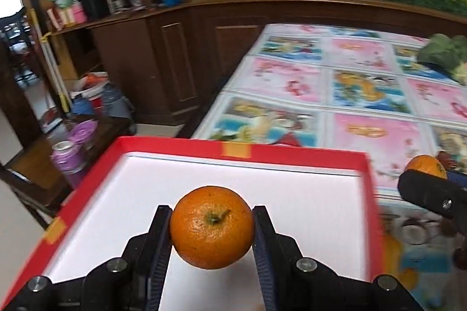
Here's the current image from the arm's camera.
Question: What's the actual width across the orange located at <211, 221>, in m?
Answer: 0.034 m.

